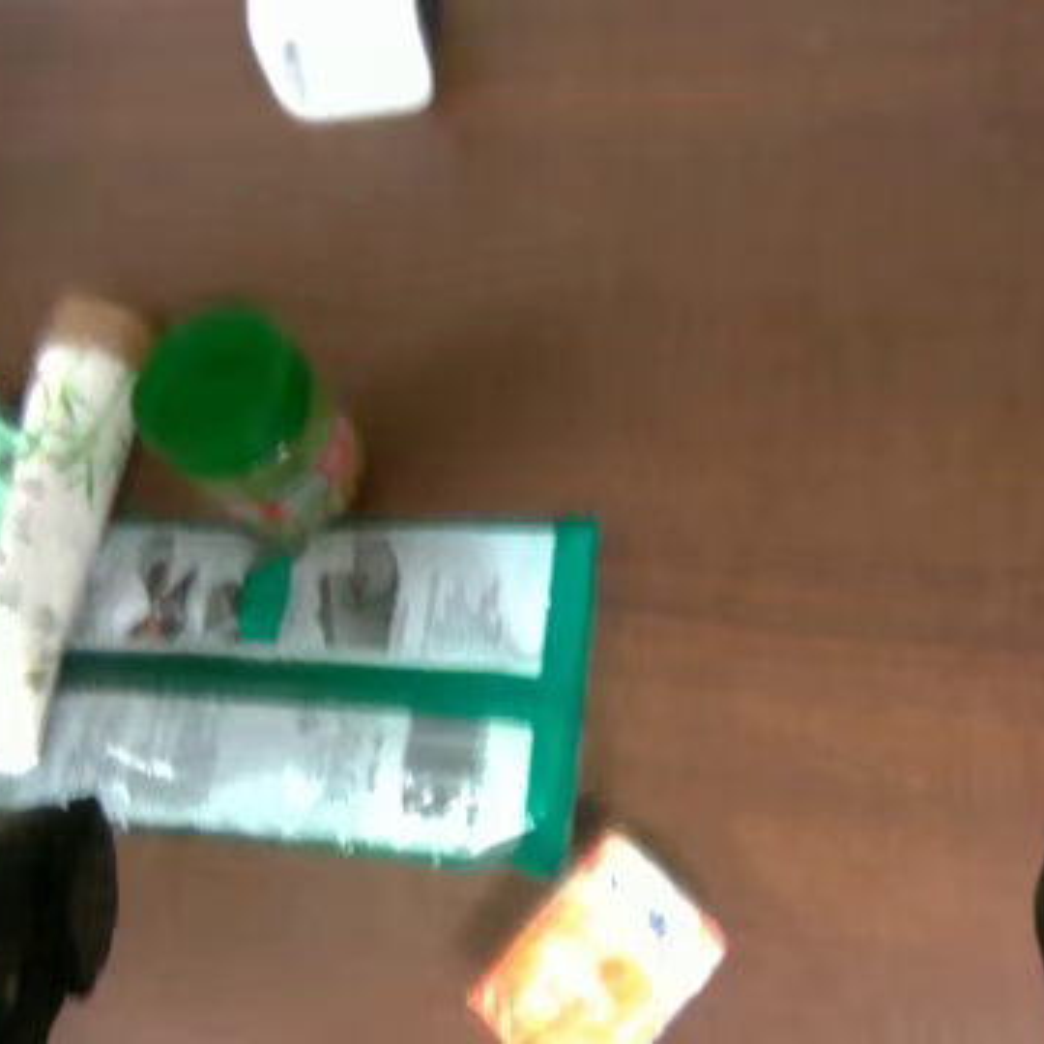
Q1. Suppose the orange packet at pixel (607, 961) stays put and the jar is blown away from it. Would the jar drift to the right in the photo? Return JSON.
A1. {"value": "no"}

Q2. If a printer prints this photo starting from its bottom edge, which of the orange packet at pixel (607, 961) or the jar gets printed first? Return JSON.
A2. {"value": "the orange packet"}

Q3. Viewed in portrait after an anticlockwise quarter-turn, does the jar lie toward the bottom or top? Return JSON.
A3. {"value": "bottom"}

Q4. After applying np.flipud to the image, which would appear higher, the orange packet at pixel (607, 961) or the jar? Return JSON.
A4. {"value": "the orange packet"}

